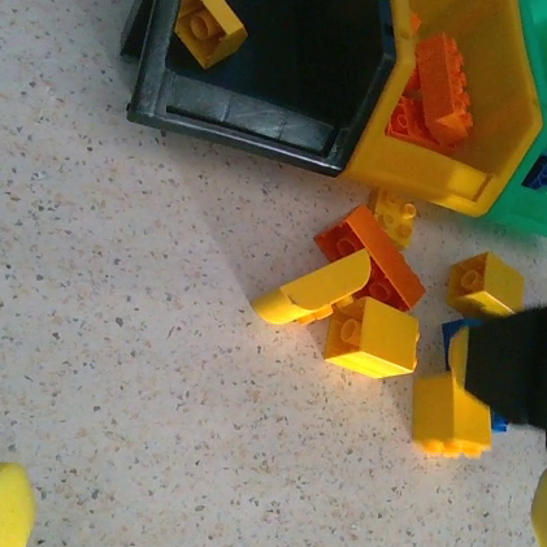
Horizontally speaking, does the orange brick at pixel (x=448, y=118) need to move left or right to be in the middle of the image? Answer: left
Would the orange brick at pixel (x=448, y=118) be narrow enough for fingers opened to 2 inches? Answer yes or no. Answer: yes
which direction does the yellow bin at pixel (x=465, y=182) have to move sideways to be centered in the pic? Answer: left
